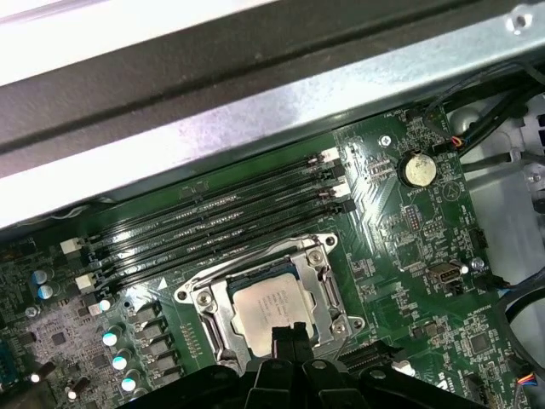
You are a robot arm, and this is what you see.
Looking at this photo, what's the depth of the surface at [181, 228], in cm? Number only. 19.6
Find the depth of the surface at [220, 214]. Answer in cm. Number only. 19.8
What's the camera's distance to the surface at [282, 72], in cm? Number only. 5.1
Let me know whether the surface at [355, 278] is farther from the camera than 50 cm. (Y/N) N
